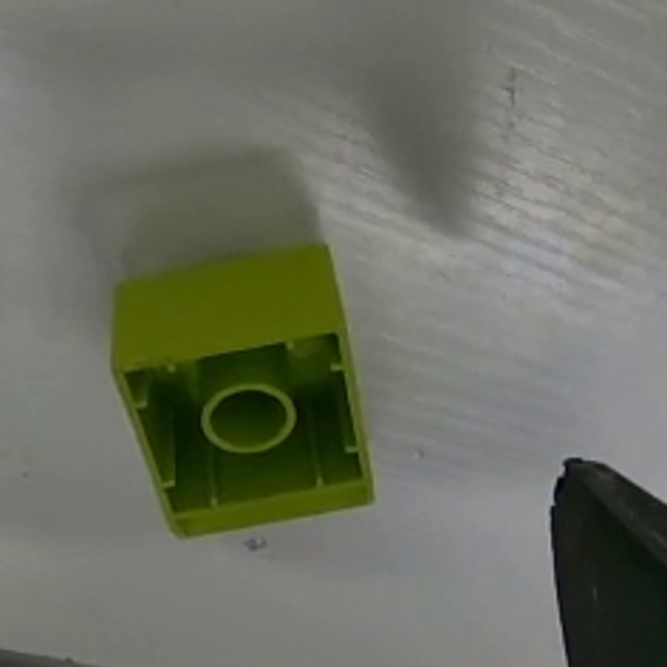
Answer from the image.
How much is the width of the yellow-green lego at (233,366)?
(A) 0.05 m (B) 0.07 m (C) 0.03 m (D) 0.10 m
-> C
